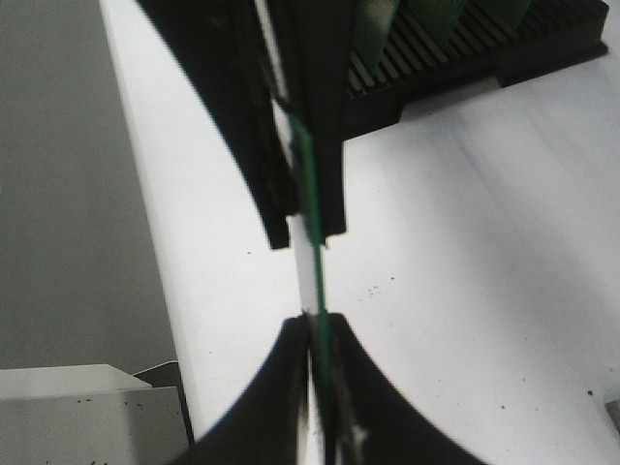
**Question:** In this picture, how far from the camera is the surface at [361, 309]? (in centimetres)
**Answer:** 29.6

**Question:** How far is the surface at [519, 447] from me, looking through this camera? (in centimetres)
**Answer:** 25.4

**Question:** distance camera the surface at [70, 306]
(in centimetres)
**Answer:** 102.7

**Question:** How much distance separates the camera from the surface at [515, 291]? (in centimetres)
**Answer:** 29.5

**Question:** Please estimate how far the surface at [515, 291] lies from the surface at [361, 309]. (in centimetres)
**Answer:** 9.5

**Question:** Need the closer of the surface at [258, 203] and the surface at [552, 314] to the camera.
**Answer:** surface at [258, 203]

